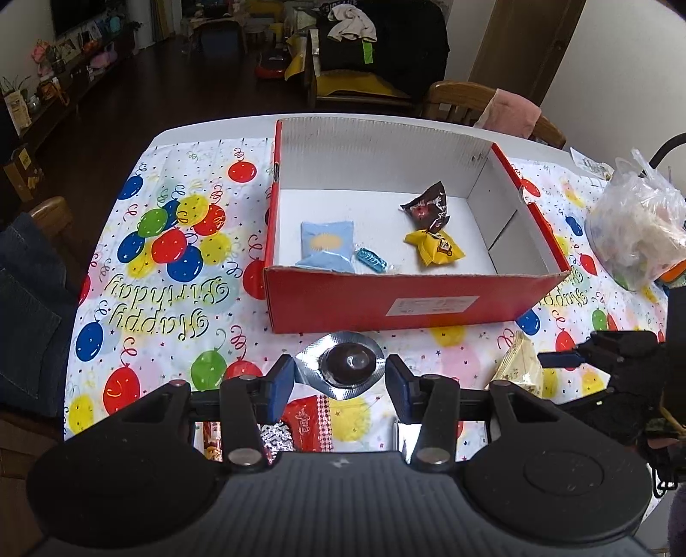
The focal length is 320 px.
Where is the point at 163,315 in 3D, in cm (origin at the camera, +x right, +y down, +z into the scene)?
(-18.1, 3.1, 29.5)

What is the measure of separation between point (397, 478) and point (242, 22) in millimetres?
3495

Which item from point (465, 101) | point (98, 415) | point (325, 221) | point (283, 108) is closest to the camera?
point (98, 415)

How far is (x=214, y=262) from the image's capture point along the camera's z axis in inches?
13.22

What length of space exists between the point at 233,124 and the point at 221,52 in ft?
10.289

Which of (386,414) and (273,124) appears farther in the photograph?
(273,124)

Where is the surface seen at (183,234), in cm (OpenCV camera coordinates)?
(-18.9, -6.2, 35.2)

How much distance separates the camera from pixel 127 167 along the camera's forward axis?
1.449 metres

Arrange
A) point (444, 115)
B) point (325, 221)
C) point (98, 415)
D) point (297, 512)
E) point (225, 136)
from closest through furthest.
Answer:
1. point (297, 512)
2. point (98, 415)
3. point (325, 221)
4. point (225, 136)
5. point (444, 115)

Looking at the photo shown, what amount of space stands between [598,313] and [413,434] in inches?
13.85

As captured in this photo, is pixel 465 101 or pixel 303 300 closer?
pixel 303 300

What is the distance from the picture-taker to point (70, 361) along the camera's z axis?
0.814ft

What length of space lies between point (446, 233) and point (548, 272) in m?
0.140

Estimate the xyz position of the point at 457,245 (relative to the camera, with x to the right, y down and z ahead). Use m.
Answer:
(0.141, -0.048, 0.368)

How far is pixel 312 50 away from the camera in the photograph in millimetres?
1484

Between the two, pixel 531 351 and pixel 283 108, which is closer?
pixel 531 351

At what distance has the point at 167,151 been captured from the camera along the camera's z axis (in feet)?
1.419

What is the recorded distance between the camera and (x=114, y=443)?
0.177 feet

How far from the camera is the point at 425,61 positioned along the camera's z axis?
1550 mm

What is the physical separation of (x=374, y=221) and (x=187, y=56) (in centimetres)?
354.7

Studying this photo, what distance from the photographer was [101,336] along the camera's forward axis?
0.270m

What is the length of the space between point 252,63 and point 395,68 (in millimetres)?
1533

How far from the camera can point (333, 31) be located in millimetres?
1371
